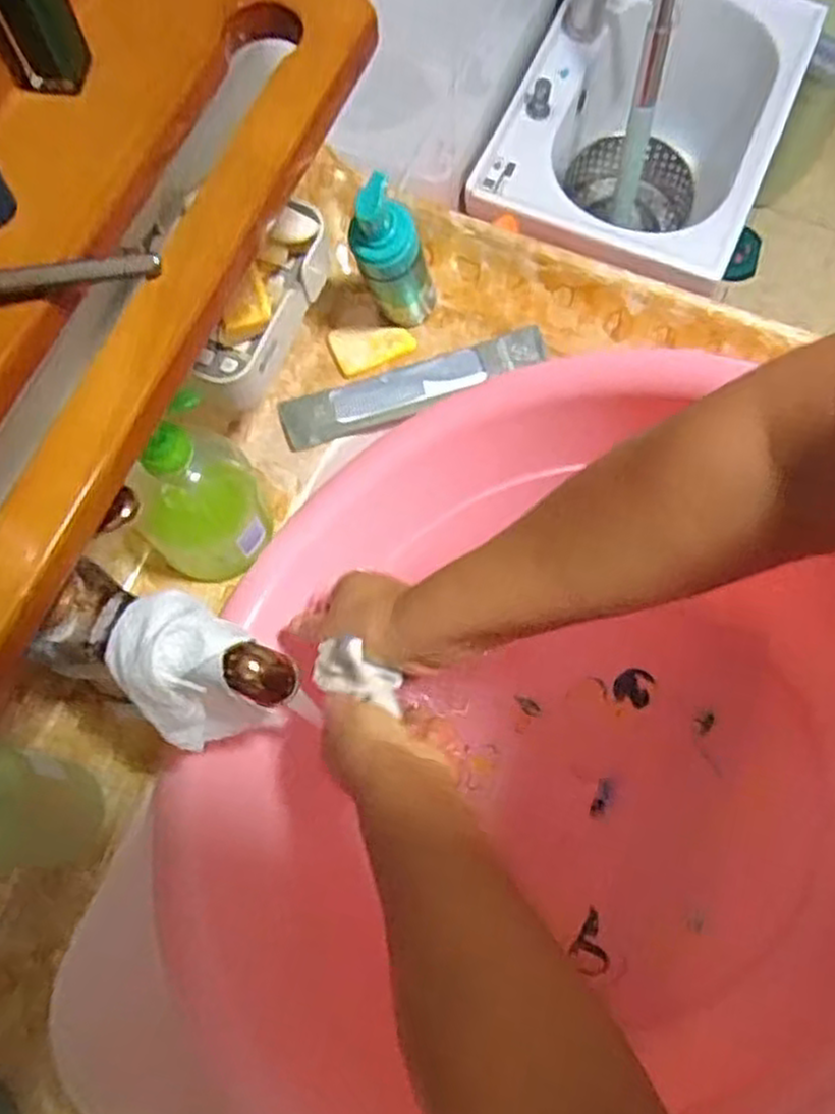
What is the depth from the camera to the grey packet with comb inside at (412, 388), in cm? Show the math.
Edges: (283, 430), (546, 350)
Physical size parallel to the image plane ≈ 22.2 cm
Size in the image = √((546 - 283)² + (430 - 350)²) = 275 px
Focal length ≈ 770 px
Depth = focal length · physical size / size in the image = 770 · 22.2 / 275 = 62.2 cm
